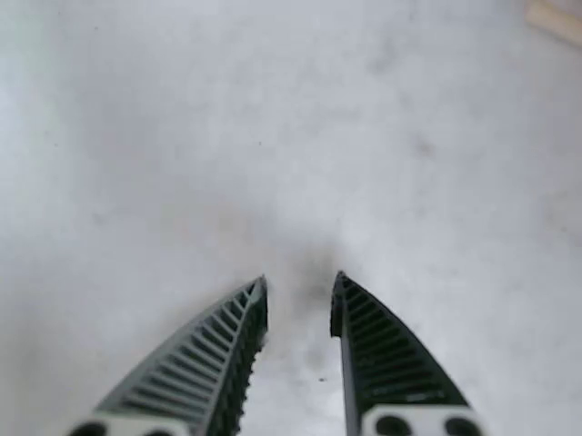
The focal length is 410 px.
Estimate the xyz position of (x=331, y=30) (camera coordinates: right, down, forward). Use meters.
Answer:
(0.013, -0.061, 0.132)

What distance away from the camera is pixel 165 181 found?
0.146 meters

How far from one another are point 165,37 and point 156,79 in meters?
0.014

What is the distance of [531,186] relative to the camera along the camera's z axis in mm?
127

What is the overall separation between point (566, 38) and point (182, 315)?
0.499ft

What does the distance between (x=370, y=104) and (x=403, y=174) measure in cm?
2.5

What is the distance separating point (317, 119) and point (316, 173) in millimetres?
18

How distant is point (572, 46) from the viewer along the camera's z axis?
4.71 inches

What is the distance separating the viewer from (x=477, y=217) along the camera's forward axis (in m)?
0.131

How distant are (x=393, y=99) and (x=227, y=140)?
5.6 cm

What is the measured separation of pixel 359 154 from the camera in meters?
0.135

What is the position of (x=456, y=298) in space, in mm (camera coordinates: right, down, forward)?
(54, 26, 135)

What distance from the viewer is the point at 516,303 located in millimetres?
132

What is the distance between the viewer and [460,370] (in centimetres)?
13.7

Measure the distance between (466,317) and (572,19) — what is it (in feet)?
0.306

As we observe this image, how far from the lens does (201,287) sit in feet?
0.486

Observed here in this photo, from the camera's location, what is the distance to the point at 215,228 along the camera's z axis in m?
0.145

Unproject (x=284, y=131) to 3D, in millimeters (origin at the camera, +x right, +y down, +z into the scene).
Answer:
(-2, -30, 138)
